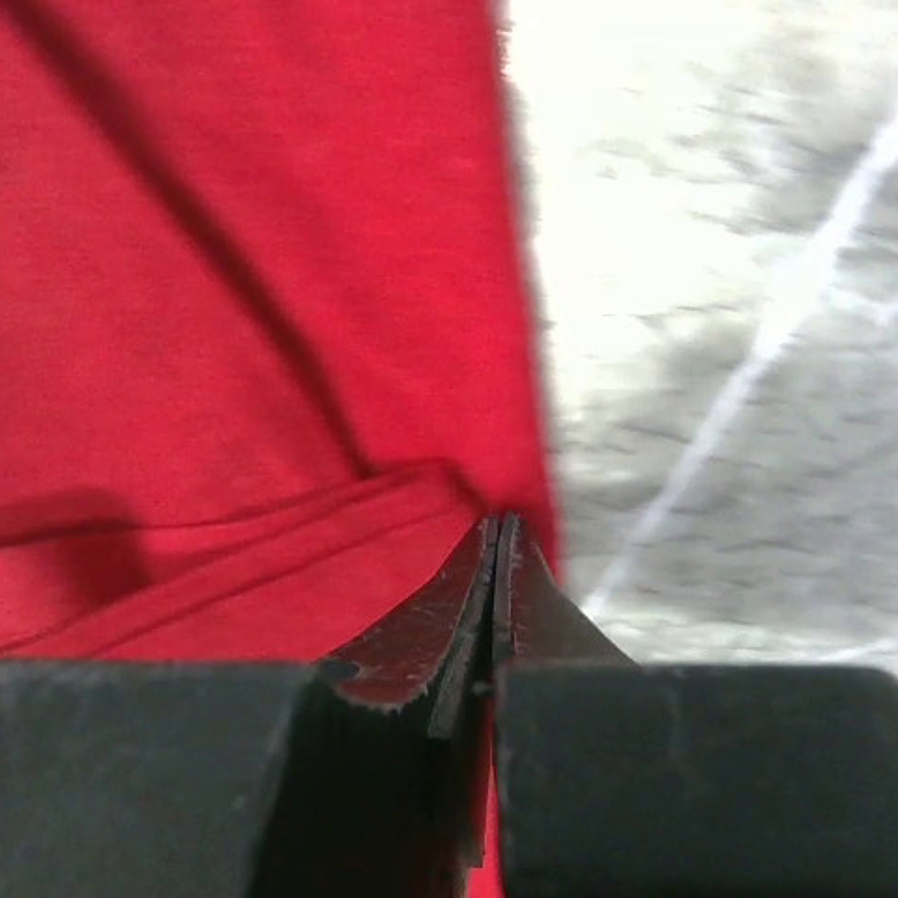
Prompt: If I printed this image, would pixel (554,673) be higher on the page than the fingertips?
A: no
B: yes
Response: A

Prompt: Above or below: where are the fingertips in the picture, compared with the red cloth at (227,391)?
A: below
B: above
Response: A

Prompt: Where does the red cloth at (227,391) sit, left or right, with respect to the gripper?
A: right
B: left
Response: B

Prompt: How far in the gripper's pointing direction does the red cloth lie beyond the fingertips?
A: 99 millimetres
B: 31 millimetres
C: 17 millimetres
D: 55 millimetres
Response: C

